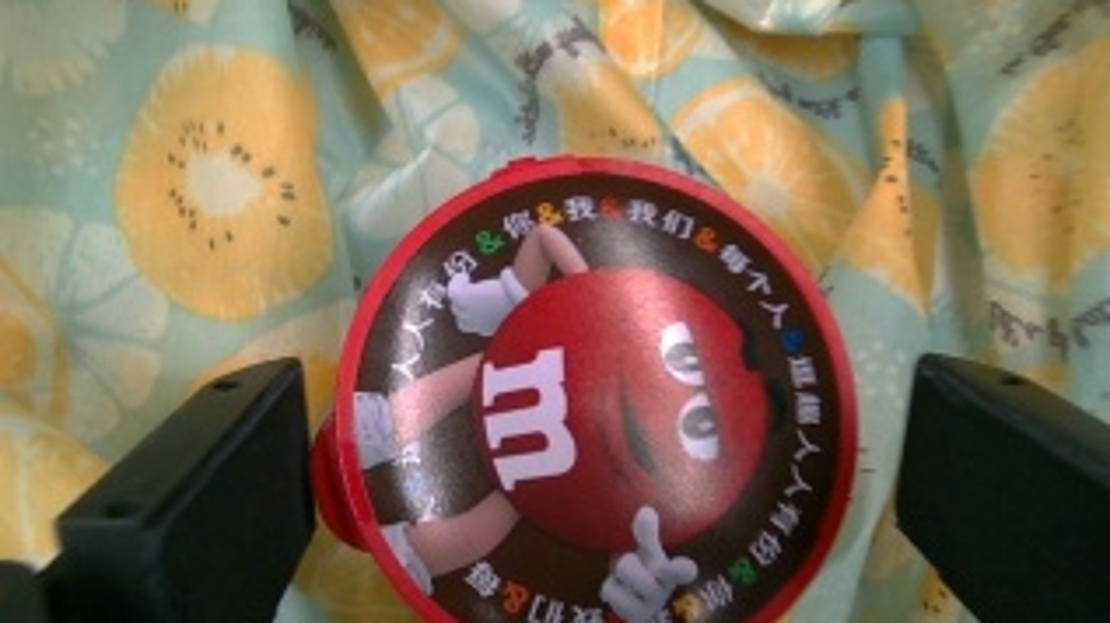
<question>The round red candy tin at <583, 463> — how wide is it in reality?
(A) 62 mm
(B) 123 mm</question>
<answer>(A)</answer>
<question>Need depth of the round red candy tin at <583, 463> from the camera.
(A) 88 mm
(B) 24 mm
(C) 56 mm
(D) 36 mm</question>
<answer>(A)</answer>
